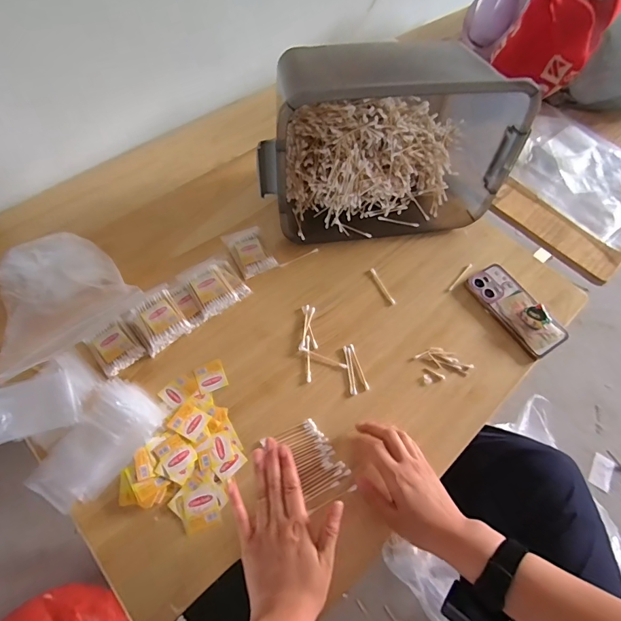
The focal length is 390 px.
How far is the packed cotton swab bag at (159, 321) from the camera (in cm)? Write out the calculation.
Opposite edges: (146, 294), (176, 341)
True span across the line of sight ≈ 8.0 cm
Span in pixels = √((176 − 146)² + (341 − 294)²) = 56 px
Depth = focal length × true span ÷ span in pixels = 390 × 8.0 ÷ 56 = 55.7 cm
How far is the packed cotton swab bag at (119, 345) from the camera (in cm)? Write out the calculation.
Opposite edges: (96, 363), (135, 336)
True span across the line of sight ≈ 6.6 cm
Span in pixels = √((135 − 96)² + (363 − 336)²) = 47 px
Depth = focal length × true span ÷ span in pixels = 390 × 6.6 ÷ 47 = 54.8 cm
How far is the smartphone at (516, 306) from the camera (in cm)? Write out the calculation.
Opposite edges: (480, 270), (554, 348)
True span across the line of sight ≈ 17.1 cm
Span in pixels = √((554 − 480)² + (348 − 270)²) = 108 px
Depth = focal length × true span ÷ span in pixels = 390 × 17.1 ÷ 108 = 61.8 cm
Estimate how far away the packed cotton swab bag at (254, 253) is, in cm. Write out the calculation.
Opposite edges: (238, 231), (262, 273)
True span across the line of sight ≈ 8.0 cm
Span in pixels = √((262 − 238)² + (273 − 231)²) = 48 px
Depth = focal length × true span ÷ span in pixels = 390 × 8.0 ÷ 48 = 65.0 cm
